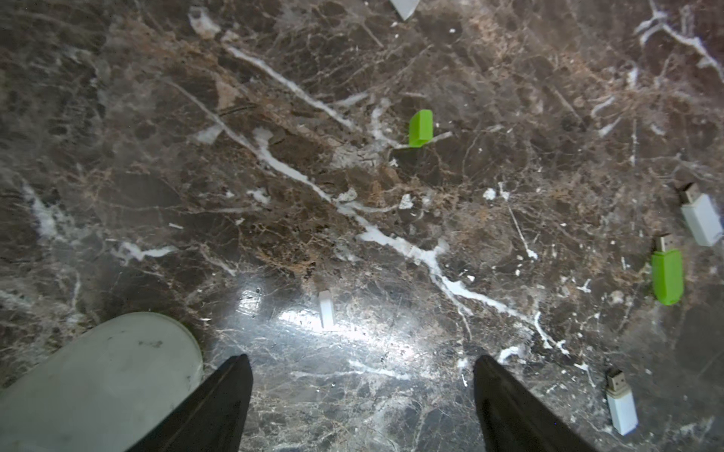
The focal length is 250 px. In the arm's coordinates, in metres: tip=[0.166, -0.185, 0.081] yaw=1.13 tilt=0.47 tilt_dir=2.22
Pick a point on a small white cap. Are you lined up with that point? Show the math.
Small white cap: at (325, 309)
Where the gripper would land: (334, 302)
Gap right in the image ≈ -0.006 m
Gap up in the image ≈ -0.004 m
Image right, in the arm's axes = (cos(yaw), sin(yaw)) = (cos(1.13), sin(1.13)) = (0.427, 0.904)
Image up, in the arm's axes = (-sin(yaw), cos(yaw)) = (-0.904, 0.427)
Move = gap right * image right + gap up * image up = -0.006 * (0.427, 0.904) + (-0.004) * (-0.904, 0.427) = (0.001, -0.007) m
Target = tip + move = (0.166, -0.185) + (0.001, -0.007) = (0.167, -0.192) m
Distance to move = sqrt(0.001^2 + (-0.007)^2) = 0.007 m
Lined up (within 0.02 m)? 0.007 < 0.02, so yes
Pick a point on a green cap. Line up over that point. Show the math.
Green cap: at (421, 128)
Where the gripper would land: (334, 302)
Gap right in the image ≈ 0.049 m
Gap up in the image ≈ 0.100 m
Image right, in the arm's axes = (cos(yaw), sin(yaw)) = (cos(1.13), sin(1.13)) = (0.427, 0.904)
Image up, in the arm's axes = (-sin(yaw), cos(yaw)) = (-0.904, 0.427)
Move = gap right * image right + gap up * image up = 0.049 * (0.427, 0.904) + 0.100 * (-0.904, 0.427) = (-0.069, 0.087) m
Target = tip + move = (0.166, -0.185) + (-0.069, 0.087) = (0.097, -0.098) m
Distance to move = sqrt((-0.069)^2 + 0.087^2) = 0.111 m
Already lined up (within 0.02 m)? 0.111 >= 0.02, so no
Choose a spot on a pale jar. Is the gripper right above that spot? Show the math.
Pale jar: at (98, 383)
Where the gripper would land: (334, 302)
Gap right in the image ≈ -0.100 m
Gap up in the image ≈ -0.008 m
Image right, in the arm's axes = (cos(yaw), sin(yaw)) = (cos(1.13), sin(1.13)) = (0.427, 0.904)
Image up, in the arm's axes = (-sin(yaw), cos(yaw)) = (-0.904, 0.427)
Move = gap right * image right + gap up * image up = -0.100 * (0.427, 0.904) + (-0.008) * (-0.904, 0.427) = (-0.035, -0.094) m
Target = tip + move = (0.166, -0.185) + (-0.035, -0.094) = (0.131, -0.279) m
Distance to move = sqrt((-0.035)^2 + (-0.094)^2) = 0.100 m
Lined up (within 0.02 m)? 0.100 >= 0.02, so no
